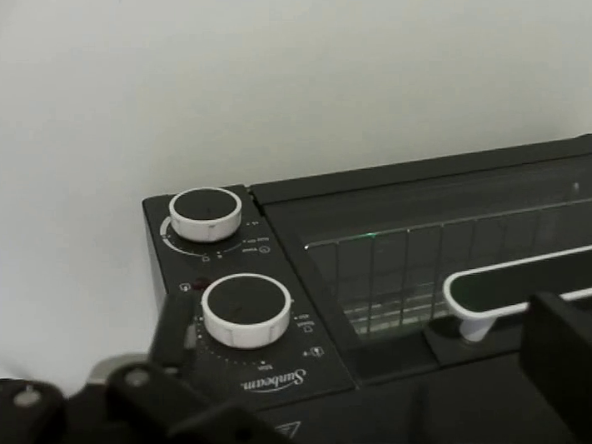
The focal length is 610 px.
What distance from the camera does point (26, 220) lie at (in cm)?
38.4

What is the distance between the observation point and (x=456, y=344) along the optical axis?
0.294m

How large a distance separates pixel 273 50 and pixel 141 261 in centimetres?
16.9

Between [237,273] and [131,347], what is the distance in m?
0.169

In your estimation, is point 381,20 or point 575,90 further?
point 575,90

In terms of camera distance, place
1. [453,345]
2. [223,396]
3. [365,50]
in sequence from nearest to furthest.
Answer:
[223,396] < [453,345] < [365,50]

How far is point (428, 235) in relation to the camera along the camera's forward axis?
0.396m

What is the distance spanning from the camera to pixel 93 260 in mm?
411

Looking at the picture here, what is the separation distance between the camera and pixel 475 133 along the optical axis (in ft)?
1.547

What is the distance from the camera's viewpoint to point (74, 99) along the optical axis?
364 mm

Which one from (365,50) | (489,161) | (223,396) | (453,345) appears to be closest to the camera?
(223,396)

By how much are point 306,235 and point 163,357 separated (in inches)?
9.87

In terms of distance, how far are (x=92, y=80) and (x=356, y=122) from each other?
180 millimetres

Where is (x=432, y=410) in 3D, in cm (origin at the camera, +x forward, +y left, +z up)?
(29.4, -6.4, -9.0)

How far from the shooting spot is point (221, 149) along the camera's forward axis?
0.408 meters

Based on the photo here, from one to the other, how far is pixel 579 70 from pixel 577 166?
3.09 inches

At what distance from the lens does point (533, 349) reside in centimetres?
15.8

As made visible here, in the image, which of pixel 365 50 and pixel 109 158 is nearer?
pixel 109 158

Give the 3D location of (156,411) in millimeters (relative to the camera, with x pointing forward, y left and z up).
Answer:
(101, 24, -32)

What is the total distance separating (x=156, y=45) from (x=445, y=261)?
0.228 m

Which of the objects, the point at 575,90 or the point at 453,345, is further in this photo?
the point at 575,90

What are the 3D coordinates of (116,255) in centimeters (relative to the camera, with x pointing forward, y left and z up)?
(41.5, 12.5, -2.3)

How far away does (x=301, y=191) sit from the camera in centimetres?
40.2
